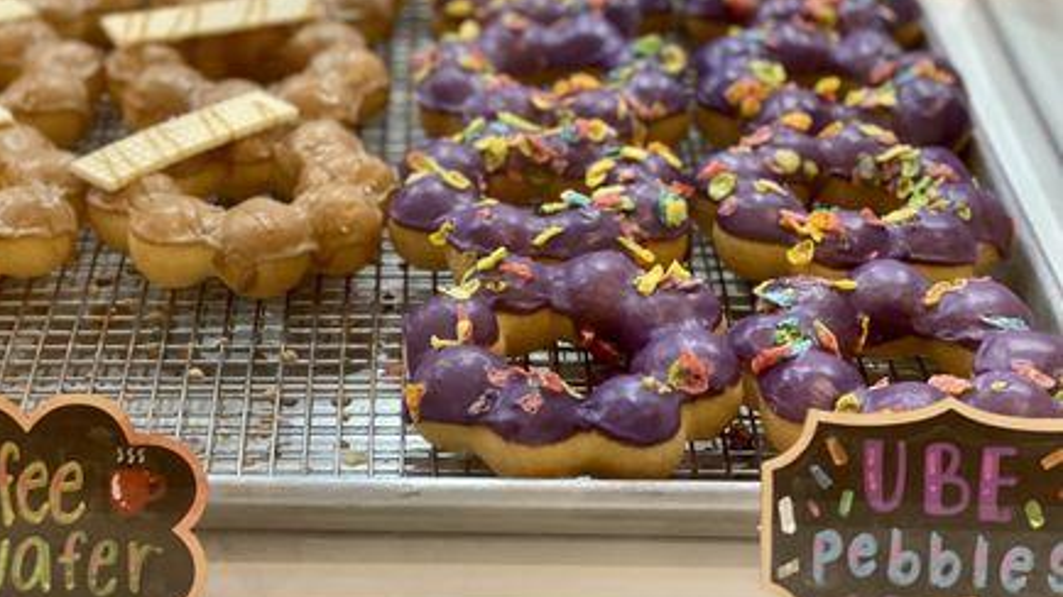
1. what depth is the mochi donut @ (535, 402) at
I'd say 646 mm.
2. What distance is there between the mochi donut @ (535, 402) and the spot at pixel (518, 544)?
It's about 37 mm.
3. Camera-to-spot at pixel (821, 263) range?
714 mm, roughly.
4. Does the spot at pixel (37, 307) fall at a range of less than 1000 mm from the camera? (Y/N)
Y
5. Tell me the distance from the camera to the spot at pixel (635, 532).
649 mm, roughly.
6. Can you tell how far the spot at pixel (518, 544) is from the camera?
I'd estimate 653 mm.
